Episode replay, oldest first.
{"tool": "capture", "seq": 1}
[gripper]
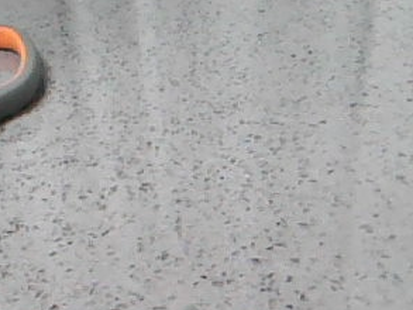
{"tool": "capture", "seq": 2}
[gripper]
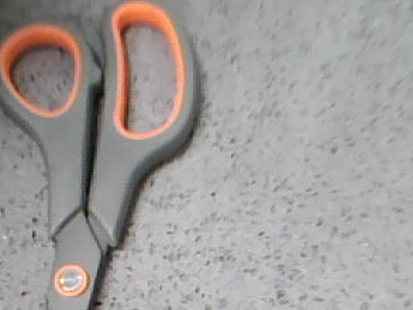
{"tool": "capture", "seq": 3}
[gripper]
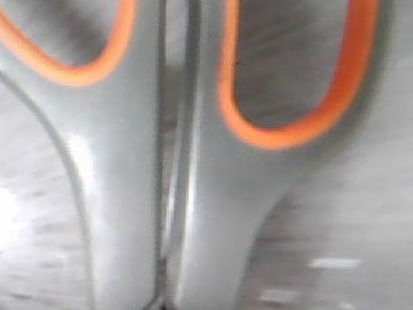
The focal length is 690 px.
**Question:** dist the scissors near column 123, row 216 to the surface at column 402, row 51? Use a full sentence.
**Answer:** The distance of the scissors near column 123, row 216 from the surface at column 402, row 51 is about 8.6 centimeters.

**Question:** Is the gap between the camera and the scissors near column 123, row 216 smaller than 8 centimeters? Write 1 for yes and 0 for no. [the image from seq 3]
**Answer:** 0

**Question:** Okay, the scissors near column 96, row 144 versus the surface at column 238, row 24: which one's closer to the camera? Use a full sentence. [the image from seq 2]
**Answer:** Of the scissors near column 96, row 144 and the surface at column 238, row 24, the one in front from the camera's view is the scissors near column 96, row 144.

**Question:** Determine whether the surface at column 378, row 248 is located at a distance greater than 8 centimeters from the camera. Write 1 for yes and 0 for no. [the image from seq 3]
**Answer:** 1

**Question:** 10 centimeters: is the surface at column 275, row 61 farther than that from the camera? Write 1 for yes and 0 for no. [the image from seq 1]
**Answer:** 1

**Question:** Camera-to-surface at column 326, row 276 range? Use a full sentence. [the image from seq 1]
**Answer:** Along the camera's viewing axis, the surface at column 326, row 276 is 19.2 centimeters out.

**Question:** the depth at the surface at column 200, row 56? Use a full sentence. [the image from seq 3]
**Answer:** From where the picture was taken, the surface at column 200, row 56 is about 11.0 centimeters away.

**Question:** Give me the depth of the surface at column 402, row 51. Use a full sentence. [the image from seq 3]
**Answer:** The camera sees the surface at column 402, row 51 at a depth of 16.3 centimeters.

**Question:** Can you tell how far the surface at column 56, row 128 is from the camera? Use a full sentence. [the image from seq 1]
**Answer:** The range from the camera to the surface at column 56, row 128 is 26.3 centimeters.

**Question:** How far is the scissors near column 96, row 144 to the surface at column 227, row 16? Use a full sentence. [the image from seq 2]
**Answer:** The distance of the scissors near column 96, row 144 from the surface at column 227, row 16 is about 8.2 centimeters.

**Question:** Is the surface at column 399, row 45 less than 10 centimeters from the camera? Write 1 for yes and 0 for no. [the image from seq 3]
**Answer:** 0

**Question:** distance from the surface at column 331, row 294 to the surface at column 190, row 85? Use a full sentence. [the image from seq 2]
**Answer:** Taking depth into account, the surface at column 331, row 294 and the surface at column 190, row 85 are 8.9 centimeters apart.

